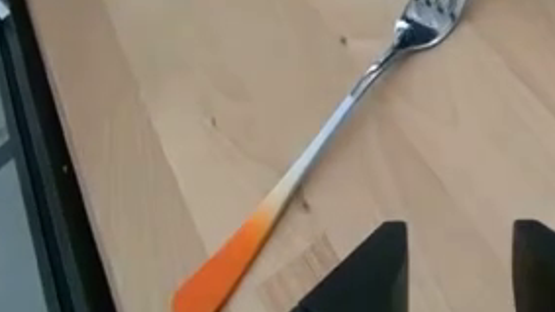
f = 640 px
Is the spot at (x=187, y=187) nearer the camera than the spot at (x=465, y=36), or is it the reverse? Tell me briefly. Answer: Looks like the spot at (x=465, y=36).
Now determine: the spot at (x=289, y=50) or the spot at (x=512, y=214), which is farther from the camera? Tell me briefly. Answer: The spot at (x=289, y=50), I'd say.
What distance separates the spot at (x=240, y=71) from the camera? Tell me briefly. Answer: Roughly 30.8 cm.
As seen in the photo, which lies farther from the camera: the spot at (x=481, y=146) or the spot at (x=102, y=216)? Tell me briefly. Answer: The spot at (x=102, y=216), I'd say.
Estimate the distance that separates the spot at (x=289, y=50) and the spot at (x=102, y=216). Tell me briefly. Answer: I'd say 11.6 cm.
